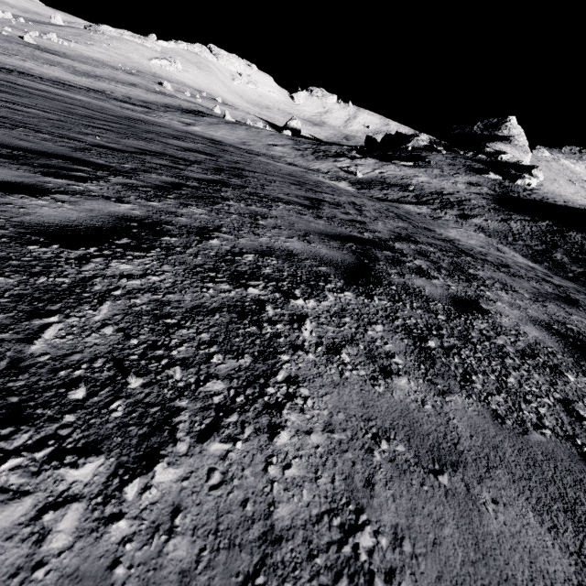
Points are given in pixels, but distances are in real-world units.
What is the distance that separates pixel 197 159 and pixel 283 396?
9.01 meters

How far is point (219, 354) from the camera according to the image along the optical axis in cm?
120

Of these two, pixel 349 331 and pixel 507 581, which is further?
pixel 349 331

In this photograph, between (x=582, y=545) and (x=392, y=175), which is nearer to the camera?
(x=582, y=545)

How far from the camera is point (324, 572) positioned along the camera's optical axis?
63 cm

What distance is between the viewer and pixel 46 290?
1.25 m

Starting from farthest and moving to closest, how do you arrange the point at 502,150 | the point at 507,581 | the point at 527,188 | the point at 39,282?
1. the point at 502,150
2. the point at 527,188
3. the point at 39,282
4. the point at 507,581

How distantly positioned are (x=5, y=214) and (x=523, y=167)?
57071mm

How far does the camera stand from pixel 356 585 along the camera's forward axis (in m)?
0.63

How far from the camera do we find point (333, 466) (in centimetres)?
88

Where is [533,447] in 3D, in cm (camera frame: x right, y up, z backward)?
(101, -65, -124)

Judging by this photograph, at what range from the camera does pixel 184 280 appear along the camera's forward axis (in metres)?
1.69

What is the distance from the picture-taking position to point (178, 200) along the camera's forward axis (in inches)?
137

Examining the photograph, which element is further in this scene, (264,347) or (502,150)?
(502,150)

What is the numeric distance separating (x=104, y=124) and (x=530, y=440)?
42.3ft

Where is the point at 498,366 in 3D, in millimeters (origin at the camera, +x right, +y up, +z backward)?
(1313, -471, -1872)

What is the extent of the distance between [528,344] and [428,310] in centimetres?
85

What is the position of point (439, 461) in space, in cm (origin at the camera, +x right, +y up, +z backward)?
(50, -58, -101)

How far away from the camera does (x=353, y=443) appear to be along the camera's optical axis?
978 millimetres

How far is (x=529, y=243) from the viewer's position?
1694cm

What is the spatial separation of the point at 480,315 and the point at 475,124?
80.6 meters

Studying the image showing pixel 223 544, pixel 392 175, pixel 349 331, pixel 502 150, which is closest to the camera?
pixel 223 544

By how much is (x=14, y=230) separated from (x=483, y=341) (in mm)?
3138
